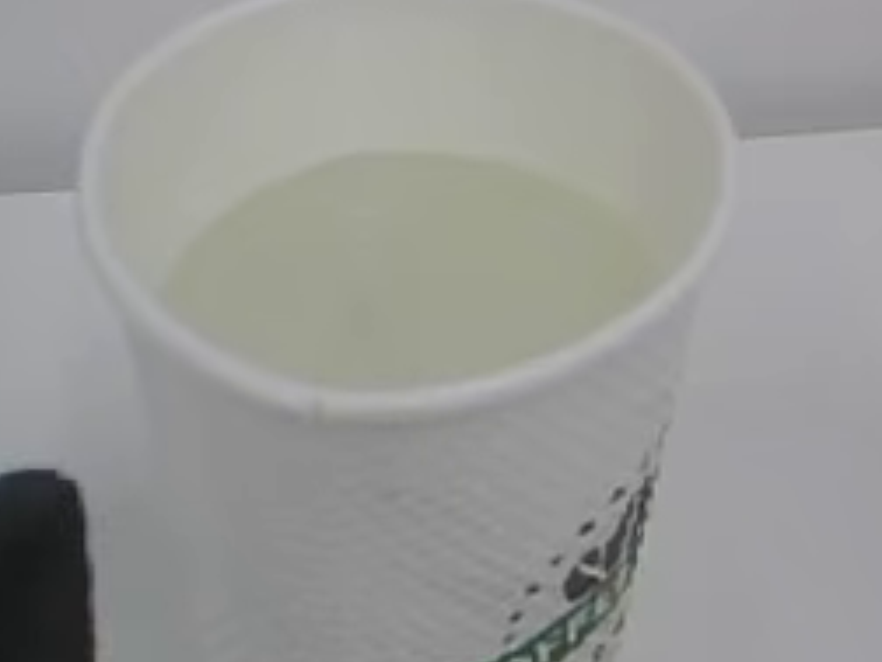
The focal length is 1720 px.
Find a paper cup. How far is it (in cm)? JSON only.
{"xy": [414, 558], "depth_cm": 19.4}
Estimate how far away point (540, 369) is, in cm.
17.9
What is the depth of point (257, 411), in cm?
17.8
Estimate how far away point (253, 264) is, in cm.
23.4
